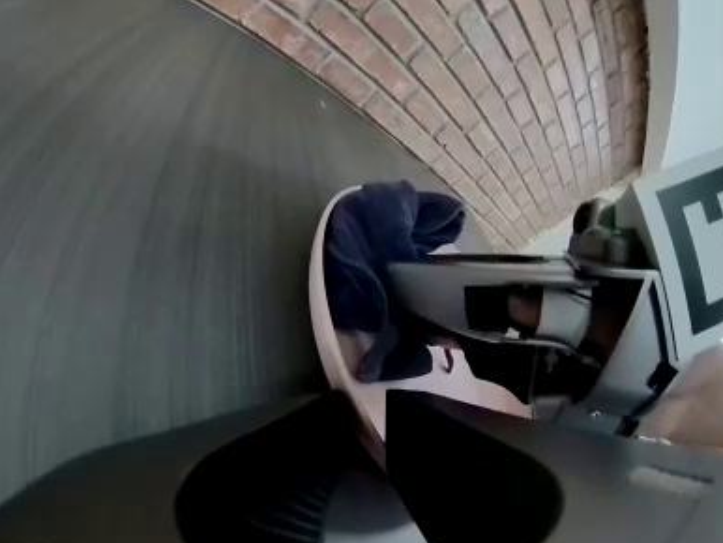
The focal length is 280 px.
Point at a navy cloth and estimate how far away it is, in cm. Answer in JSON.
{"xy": [383, 223], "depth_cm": 15.4}
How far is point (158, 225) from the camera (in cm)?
11.4
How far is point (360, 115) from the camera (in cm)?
50.7
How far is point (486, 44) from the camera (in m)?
0.438
